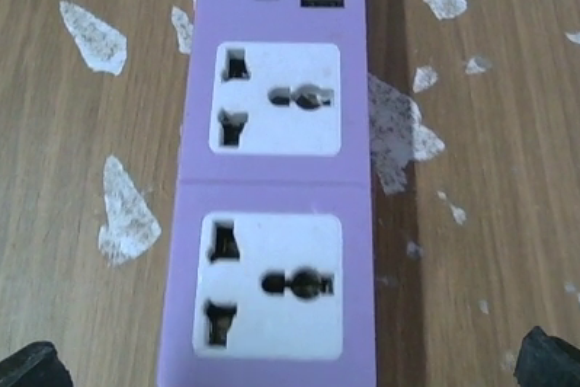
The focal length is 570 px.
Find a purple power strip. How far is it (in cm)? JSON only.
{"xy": [269, 297], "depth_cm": 13.0}
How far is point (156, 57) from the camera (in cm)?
19.1
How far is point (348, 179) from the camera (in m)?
0.142
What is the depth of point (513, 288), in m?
0.162
